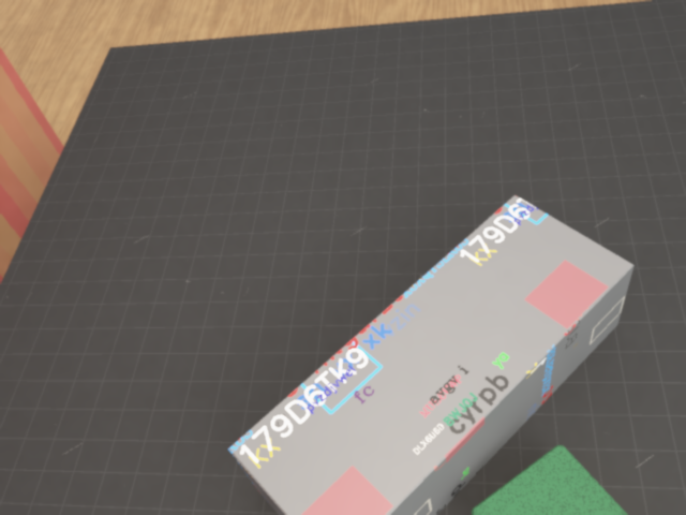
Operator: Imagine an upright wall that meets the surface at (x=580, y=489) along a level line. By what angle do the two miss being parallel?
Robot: 90 deg
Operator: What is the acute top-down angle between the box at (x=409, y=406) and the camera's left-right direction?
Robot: 42 deg
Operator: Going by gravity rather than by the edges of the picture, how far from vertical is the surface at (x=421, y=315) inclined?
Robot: 90 deg
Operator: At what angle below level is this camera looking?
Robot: 51 deg
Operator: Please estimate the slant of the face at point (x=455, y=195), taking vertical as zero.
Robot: 90 deg
